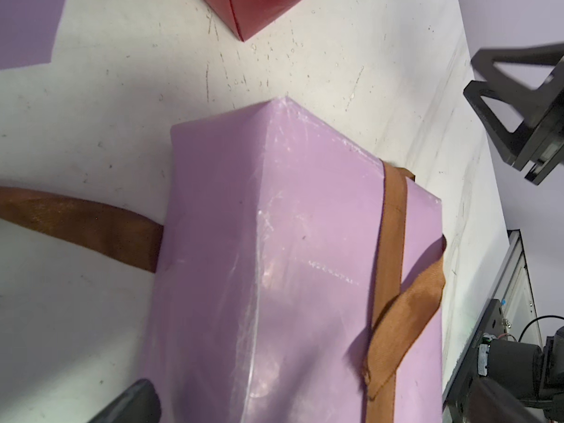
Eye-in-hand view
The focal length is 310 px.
1. what depth is the brown ribbon at <393, 243> at
[inches]
5.4 in.
2. For alignment with the brown ribbon at <393, 243>, is a rightward move of the end effector required?
Yes.
